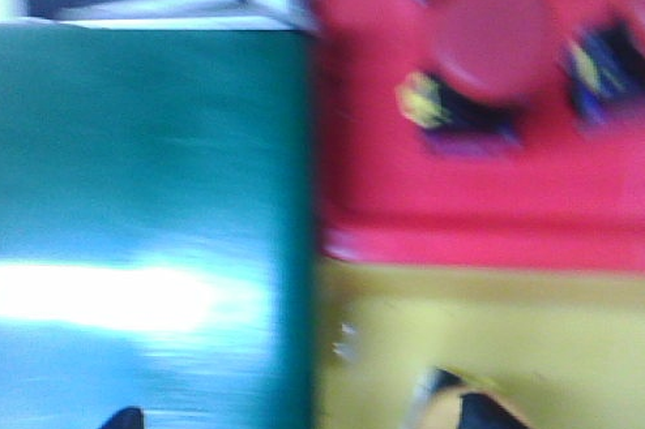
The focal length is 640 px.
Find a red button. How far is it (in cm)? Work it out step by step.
Location: (492, 43)
Opposite edges: (430, 41), (556, 41)
Apparent size = 556 − 430 = 126 px
Actual size ≈ 3.7 cm
Depth = focal length × actual size / apparent size = 640 × 3.7 / 126 = 18.8 cm
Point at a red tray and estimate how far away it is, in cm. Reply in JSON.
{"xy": [620, 198], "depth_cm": 26.7}
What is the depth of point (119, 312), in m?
0.21
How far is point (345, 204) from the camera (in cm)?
27.7
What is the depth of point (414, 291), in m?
0.27
